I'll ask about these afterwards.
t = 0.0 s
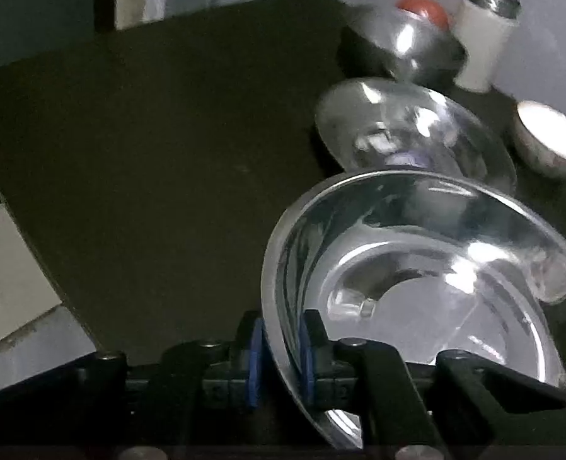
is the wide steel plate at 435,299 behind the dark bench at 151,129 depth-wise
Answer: no
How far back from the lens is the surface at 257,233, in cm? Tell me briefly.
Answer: About 27.3cm.
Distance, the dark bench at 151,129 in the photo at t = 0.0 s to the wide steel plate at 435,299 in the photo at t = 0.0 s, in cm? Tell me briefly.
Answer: Straight line: 22.7cm.
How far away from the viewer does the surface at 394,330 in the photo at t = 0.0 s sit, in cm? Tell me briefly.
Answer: 18.1cm.
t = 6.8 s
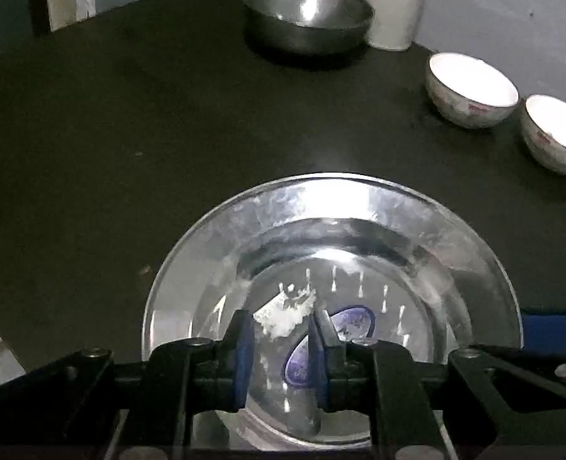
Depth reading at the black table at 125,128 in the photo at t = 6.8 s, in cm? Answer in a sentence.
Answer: Its depth is about 32.3cm.
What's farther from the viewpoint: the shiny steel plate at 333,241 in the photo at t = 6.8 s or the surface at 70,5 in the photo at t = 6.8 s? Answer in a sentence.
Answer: My answer is the surface at 70,5 in the photo at t = 6.8 s.
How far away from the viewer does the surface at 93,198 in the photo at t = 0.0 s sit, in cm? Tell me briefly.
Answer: 26.7cm.
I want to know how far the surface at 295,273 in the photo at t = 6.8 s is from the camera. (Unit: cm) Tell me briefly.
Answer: 20.4cm from the camera.
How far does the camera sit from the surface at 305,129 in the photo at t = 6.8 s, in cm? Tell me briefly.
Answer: Close to 34.5cm.
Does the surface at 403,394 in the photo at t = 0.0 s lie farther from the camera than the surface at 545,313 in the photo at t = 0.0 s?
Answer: no
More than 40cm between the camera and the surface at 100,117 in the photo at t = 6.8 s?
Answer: no
